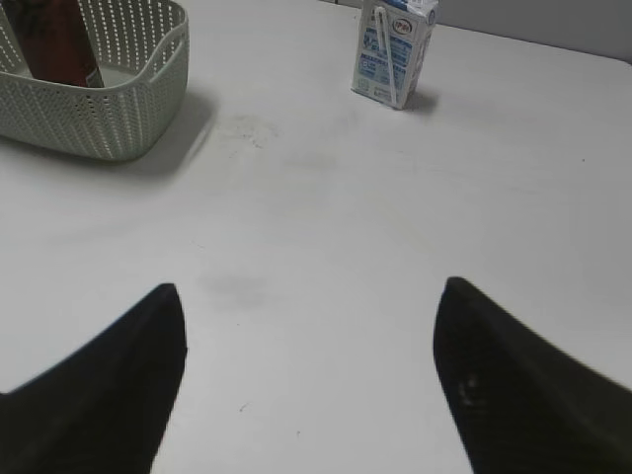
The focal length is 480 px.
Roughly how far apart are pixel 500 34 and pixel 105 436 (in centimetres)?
67.2

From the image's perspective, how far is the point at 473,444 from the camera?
0.10m

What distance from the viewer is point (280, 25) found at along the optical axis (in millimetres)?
617

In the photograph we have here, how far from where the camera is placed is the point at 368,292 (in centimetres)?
37.1

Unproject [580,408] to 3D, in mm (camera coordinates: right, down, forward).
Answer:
(37, 27, 69)

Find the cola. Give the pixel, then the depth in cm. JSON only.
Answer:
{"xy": [54, 39], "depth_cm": 38.1}

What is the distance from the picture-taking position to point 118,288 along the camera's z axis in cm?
36.1

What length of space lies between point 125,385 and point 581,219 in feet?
1.44

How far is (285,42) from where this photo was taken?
590 millimetres

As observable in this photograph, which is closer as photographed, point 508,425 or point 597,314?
point 508,425

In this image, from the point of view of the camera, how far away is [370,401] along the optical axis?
31.7 centimetres

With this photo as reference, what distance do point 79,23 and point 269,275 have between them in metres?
0.25

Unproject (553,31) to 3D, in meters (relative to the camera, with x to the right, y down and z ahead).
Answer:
(0.293, -0.234, 0.608)

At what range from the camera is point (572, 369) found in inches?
3.21

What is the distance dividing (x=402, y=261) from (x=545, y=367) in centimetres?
31.2

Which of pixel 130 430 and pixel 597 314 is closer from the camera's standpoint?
pixel 130 430

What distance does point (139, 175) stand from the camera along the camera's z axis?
17.18 inches

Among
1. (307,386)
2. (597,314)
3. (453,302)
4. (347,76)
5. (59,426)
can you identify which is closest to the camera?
(59,426)
